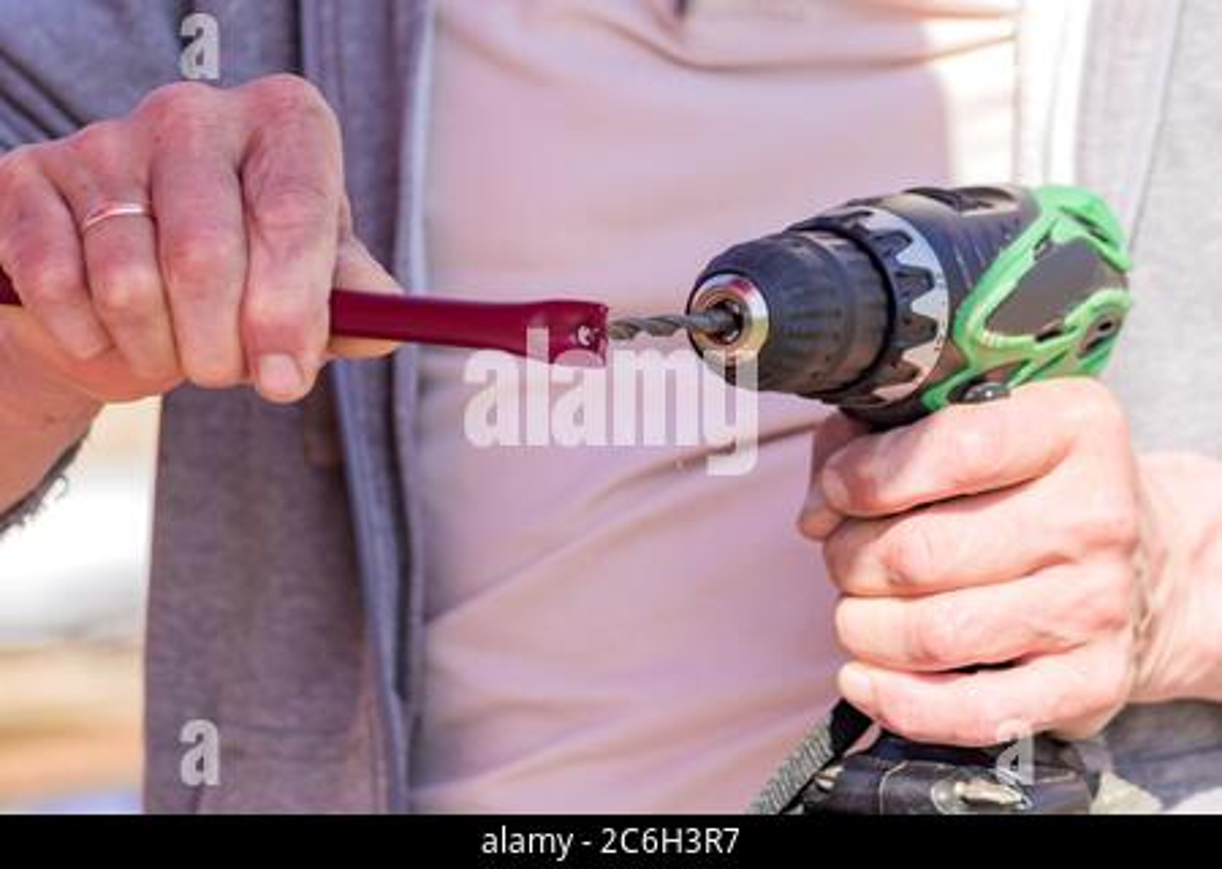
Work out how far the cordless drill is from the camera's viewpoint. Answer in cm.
100.6
